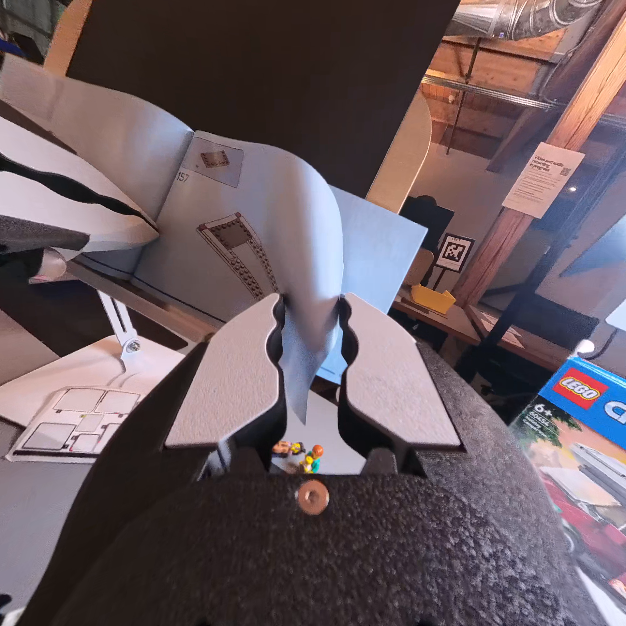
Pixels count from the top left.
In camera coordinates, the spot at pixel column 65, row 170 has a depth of 14.9 centimetres.
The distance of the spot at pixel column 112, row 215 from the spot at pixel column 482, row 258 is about 249.4 centimetres.
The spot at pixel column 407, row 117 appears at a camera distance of 17.8 centimetres.
